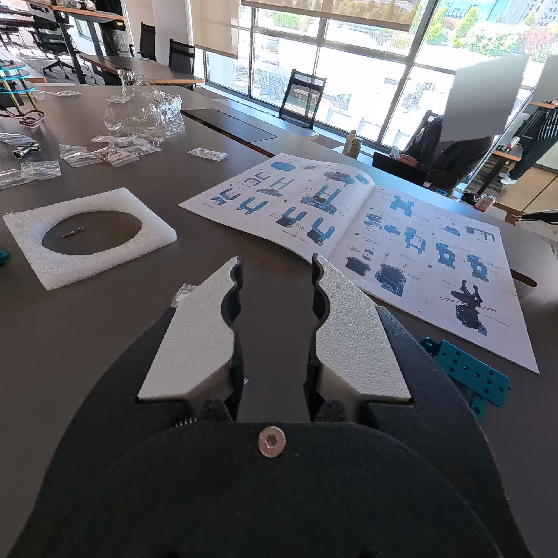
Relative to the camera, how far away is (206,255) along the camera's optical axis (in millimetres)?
251

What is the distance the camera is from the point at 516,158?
2.532 metres

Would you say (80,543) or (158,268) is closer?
(80,543)

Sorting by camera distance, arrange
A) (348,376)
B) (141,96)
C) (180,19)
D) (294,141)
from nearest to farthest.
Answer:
1. (348,376)
2. (294,141)
3. (141,96)
4. (180,19)

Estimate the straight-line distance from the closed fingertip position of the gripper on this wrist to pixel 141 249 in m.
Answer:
0.159

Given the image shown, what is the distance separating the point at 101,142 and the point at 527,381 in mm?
644

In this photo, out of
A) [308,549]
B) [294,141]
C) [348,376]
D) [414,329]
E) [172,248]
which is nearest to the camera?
[308,549]

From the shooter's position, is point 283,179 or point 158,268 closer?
point 158,268

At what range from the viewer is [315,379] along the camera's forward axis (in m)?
0.075

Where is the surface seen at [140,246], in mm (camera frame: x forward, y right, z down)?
(232, -138, -32)

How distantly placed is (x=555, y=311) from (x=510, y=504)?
23.4 centimetres

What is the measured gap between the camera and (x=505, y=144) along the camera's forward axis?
109.60 inches

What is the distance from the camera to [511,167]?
420.3 centimetres

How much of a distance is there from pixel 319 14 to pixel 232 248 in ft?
13.408

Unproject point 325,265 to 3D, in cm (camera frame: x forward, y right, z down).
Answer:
(12.0, 2.4, -0.7)

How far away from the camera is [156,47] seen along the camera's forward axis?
4487mm

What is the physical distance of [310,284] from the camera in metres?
0.241

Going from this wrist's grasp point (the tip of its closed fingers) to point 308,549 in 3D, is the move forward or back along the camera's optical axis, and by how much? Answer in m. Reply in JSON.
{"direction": "back", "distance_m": 0.115}

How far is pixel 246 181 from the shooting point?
15.00 inches

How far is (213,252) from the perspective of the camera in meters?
0.254

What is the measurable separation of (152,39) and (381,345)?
20.722 feet

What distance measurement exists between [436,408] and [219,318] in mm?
71

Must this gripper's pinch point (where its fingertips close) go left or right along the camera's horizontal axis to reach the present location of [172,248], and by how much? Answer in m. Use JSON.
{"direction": "left", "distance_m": 0.113}

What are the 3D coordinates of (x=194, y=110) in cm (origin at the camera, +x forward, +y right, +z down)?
(62.3, -22.6, -44.9)

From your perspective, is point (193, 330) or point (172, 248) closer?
point (193, 330)

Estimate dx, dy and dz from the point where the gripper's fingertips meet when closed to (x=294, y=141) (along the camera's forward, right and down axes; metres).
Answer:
(0.408, 0.037, -0.316)

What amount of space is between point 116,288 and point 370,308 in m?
0.212
